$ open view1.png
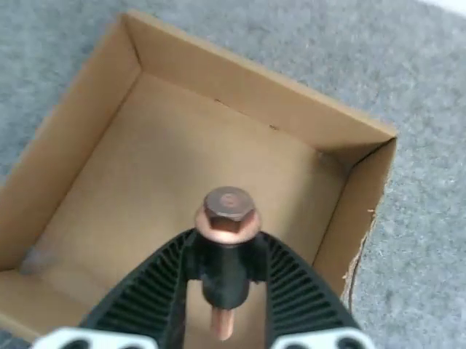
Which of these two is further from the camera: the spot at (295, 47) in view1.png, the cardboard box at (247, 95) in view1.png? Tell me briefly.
the spot at (295, 47) in view1.png
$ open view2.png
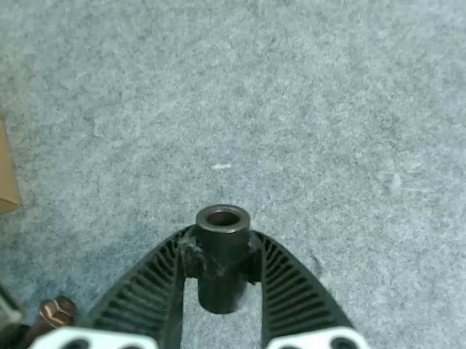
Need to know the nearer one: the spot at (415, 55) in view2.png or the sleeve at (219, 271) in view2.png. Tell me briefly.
Going with the sleeve at (219, 271) in view2.png.
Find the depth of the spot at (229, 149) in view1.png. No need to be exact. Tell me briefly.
Close to 0.20 metres.
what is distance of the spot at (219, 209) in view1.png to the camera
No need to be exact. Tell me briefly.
Close to 0.10 metres.
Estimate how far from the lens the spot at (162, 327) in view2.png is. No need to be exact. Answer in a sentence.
The spot at (162, 327) in view2.png sits about 0.08 metres away.
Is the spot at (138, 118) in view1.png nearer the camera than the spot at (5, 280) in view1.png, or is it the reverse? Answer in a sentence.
It's the spot at (5, 280) in view1.png.
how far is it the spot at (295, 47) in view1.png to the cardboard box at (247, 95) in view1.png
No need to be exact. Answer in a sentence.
I'd say 0.07 metres.
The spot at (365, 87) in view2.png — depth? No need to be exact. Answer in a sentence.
It's roughly 0.23 metres from the lens.
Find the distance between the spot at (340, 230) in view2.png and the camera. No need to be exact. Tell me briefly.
Around 0.20 metres.
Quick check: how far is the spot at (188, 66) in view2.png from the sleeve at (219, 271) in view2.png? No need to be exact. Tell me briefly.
Looks like 0.18 metres.
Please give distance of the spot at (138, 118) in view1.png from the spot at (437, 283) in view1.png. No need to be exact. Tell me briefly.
Close to 0.21 metres.
